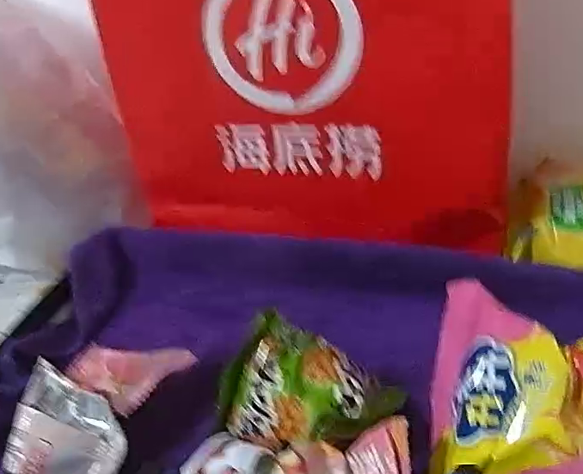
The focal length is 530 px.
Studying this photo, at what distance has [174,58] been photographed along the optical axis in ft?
0.925

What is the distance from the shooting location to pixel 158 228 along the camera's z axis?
0.343 metres

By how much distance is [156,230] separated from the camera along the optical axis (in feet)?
1.117

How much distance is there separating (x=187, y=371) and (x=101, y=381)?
0.057m

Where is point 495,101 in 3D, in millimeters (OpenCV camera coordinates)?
(94, -66, 231)

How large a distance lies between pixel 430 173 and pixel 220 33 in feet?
0.428

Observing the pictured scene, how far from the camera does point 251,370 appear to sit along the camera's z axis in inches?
8.07

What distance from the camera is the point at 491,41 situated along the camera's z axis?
0.711 feet

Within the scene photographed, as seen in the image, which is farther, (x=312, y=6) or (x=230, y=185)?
(x=230, y=185)

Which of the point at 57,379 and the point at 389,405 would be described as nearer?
the point at 389,405

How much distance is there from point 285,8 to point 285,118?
0.060 metres

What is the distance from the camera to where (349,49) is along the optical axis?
245mm

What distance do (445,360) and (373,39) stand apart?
0.150 meters

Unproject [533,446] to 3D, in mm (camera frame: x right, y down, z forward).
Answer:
(78, 64, 147)

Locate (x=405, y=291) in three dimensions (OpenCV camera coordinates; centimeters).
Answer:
(6.3, 2.9, 28.9)

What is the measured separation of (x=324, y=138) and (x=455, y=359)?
0.135 m

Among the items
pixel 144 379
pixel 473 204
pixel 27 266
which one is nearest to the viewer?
pixel 144 379

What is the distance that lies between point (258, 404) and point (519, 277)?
154 mm

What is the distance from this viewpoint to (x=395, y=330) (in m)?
0.277

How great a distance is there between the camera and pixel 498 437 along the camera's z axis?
0.154 meters

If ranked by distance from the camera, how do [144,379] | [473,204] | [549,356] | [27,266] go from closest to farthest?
[549,356]
[144,379]
[473,204]
[27,266]

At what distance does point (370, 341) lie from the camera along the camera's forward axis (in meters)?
0.273

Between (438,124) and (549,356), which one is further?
(438,124)
